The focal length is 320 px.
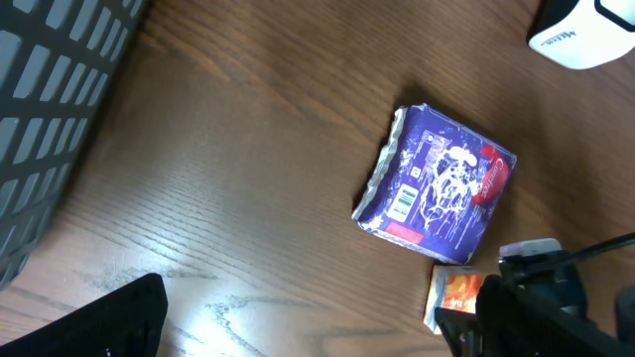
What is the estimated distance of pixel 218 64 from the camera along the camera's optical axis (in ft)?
0.969

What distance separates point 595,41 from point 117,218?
1.645ft

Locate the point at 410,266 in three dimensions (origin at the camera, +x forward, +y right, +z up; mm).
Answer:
(371, 105, -100)

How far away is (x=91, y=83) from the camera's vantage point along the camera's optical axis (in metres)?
0.214

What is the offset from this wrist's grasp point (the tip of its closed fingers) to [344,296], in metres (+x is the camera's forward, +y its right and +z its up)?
(0.262, 0.029, -0.096)

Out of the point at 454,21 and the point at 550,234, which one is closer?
the point at 454,21

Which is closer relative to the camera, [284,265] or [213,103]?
[213,103]

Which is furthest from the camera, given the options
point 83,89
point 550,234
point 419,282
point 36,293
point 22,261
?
point 550,234

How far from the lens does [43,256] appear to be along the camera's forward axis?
0.927 ft

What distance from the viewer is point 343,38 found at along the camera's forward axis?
31.9 centimetres

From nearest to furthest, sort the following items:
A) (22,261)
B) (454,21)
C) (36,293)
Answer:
(22,261), (36,293), (454,21)

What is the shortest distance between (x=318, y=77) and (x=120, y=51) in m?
0.168

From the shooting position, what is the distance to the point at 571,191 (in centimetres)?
41.4

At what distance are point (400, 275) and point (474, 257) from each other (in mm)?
99

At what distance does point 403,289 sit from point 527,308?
32.0 cm

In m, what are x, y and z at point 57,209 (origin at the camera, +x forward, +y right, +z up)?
(0.281, -0.231, -0.027)

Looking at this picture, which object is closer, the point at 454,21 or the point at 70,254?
the point at 70,254

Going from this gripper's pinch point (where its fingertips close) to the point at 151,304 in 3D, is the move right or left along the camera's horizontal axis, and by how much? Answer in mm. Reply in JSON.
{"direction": "left", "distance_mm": 45}

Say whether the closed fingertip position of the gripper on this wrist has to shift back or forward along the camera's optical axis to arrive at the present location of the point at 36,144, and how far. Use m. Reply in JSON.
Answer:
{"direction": "forward", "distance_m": 0.082}

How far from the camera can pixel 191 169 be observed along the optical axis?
0.991 feet

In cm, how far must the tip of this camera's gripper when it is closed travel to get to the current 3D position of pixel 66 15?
17.4

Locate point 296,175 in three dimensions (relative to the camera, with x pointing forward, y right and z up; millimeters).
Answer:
(326, -24, 4)

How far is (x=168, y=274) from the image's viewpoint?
0.310 m

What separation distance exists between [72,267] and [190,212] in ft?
0.372

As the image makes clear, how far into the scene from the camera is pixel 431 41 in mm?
340

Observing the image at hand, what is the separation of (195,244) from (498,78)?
1.229 ft

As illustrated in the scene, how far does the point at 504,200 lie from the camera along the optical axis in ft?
1.281
